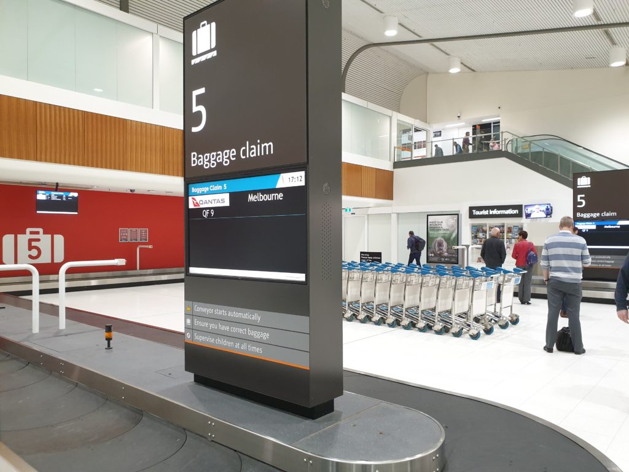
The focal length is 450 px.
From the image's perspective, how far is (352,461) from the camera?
7.21 ft

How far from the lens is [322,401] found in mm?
2760

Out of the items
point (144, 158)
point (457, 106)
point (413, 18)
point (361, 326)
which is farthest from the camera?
point (457, 106)

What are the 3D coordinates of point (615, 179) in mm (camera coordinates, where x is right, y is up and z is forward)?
(7332, 1386, 11008)

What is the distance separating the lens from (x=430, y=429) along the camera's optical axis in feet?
8.49

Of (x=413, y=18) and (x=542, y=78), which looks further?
(x=542, y=78)

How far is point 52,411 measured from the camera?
362 centimetres

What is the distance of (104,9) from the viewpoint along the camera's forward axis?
980 cm

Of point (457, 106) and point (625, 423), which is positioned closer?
point (625, 423)

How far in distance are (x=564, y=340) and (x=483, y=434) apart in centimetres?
366

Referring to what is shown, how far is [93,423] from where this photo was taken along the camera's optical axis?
3355mm

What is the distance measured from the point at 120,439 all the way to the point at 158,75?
31.8ft

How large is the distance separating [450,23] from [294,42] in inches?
540

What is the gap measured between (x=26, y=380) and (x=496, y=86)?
2051cm

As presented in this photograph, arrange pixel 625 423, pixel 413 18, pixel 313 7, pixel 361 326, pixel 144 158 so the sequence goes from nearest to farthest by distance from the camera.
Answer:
pixel 313 7 < pixel 625 423 < pixel 361 326 < pixel 144 158 < pixel 413 18

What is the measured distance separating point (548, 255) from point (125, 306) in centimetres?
827

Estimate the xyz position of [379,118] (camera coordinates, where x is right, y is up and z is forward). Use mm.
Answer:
(2568, 4617, 17719)

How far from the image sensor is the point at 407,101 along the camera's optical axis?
72.6 feet

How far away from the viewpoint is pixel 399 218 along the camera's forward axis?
17.5m

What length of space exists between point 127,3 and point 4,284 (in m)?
7.88

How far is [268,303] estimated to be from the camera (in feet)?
9.56

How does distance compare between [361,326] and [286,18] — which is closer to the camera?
[286,18]

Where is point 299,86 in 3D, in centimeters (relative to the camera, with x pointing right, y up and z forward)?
(-9, 90, 273)
